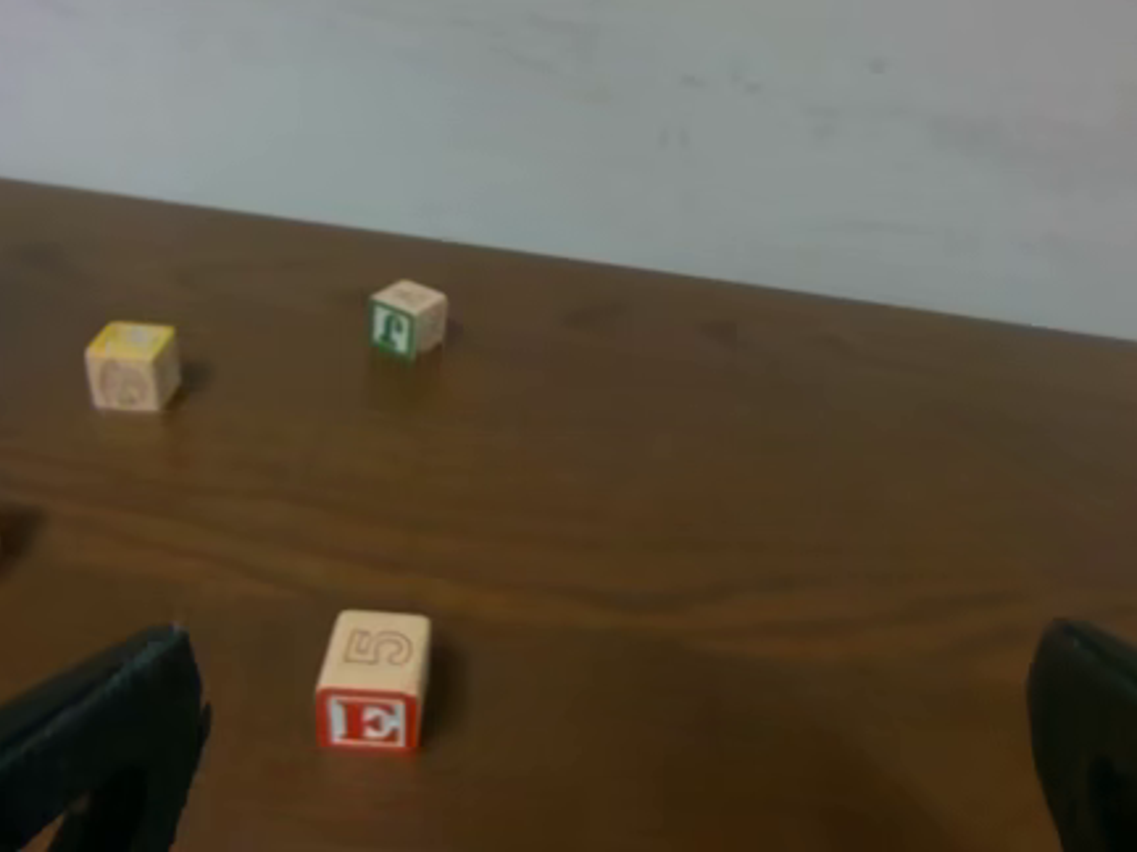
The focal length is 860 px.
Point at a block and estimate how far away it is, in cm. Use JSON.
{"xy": [375, 677], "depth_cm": 25.5}
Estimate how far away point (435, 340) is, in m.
0.48
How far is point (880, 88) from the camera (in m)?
0.58
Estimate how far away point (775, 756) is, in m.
0.29
